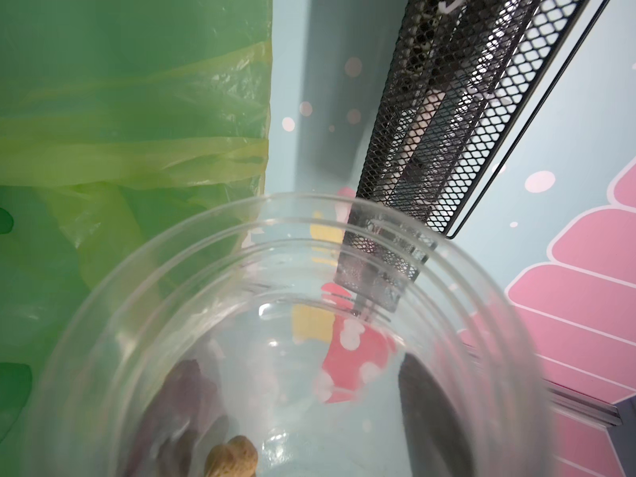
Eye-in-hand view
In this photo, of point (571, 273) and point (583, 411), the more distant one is point (583, 411).
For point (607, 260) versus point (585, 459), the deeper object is point (585, 459).
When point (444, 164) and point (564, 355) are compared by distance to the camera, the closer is point (444, 164).
